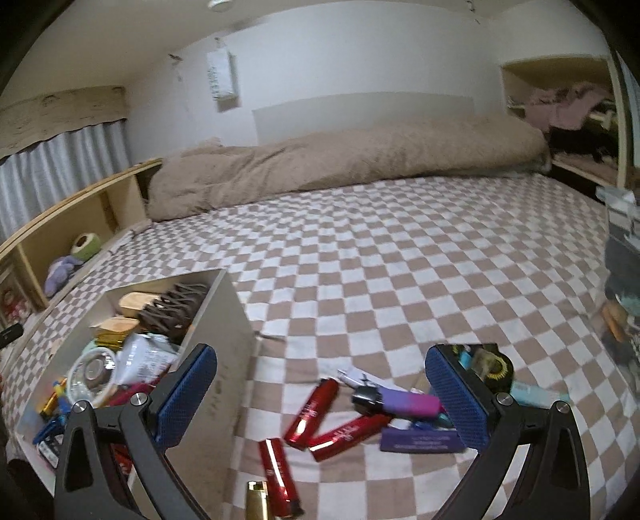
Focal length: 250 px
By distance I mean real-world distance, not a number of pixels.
[request] distance from the spot at pixel [235, 461] to the spot at pixel [291, 240]?
[reply] 471 mm
[request] Tell me if the spot at pixel [447, 274] is nearer to the camera than 500 mm.
[reply] Yes
[request] What depth does the camera see the spot at pixel [217, 80] at?
[reply] 829 mm
[request] Of the spot at pixel [223, 347] and the spot at pixel [384, 80], which sits deeper in the scene?
[reply] The spot at pixel [384, 80]
[request] How far is the spot at pixel [291, 240] from where the picture was taken?
[reply] 570 mm
